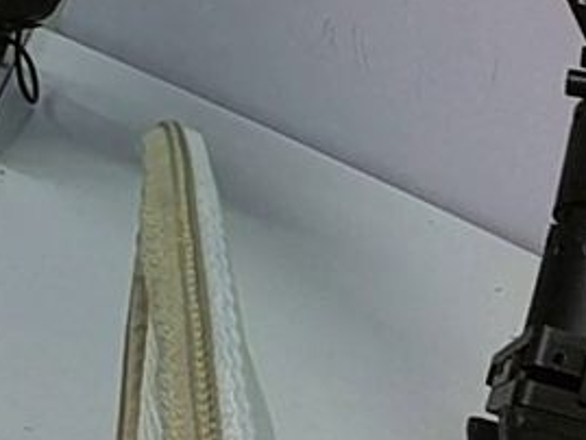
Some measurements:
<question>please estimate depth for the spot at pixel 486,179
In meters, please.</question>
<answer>I'd estimate 0.792m.</answer>
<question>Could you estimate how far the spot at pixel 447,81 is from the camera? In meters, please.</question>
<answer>Its depth is about 0.704m.</answer>
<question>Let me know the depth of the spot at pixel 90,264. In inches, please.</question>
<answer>Depth: 18.7in.</answer>
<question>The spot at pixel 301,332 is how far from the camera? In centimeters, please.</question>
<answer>The spot at pixel 301,332 sits about 54.5cm away.</answer>
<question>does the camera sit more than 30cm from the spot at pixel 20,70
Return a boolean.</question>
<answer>True</answer>
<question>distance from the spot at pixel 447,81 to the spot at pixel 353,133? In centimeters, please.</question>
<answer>I get 10.6cm.</answer>
